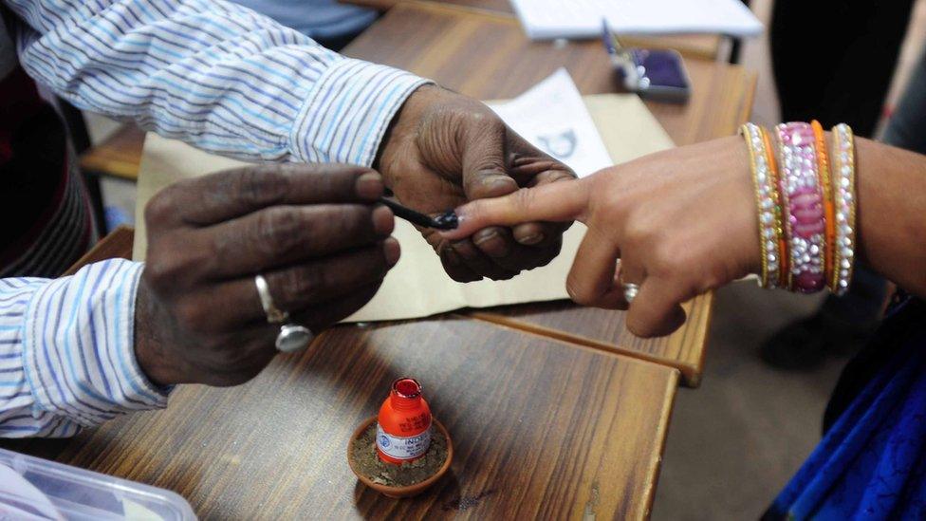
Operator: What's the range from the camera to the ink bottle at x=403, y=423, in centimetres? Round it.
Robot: roughly 45 centimetres
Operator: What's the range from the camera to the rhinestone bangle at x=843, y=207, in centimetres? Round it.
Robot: roughly 43 centimetres
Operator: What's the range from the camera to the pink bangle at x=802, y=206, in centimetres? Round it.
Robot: roughly 44 centimetres
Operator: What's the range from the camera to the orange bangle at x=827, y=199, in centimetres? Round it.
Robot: roughly 44 centimetres
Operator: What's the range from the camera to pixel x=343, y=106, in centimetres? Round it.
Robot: roughly 60 centimetres
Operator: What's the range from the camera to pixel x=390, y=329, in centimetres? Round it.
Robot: roughly 55 centimetres
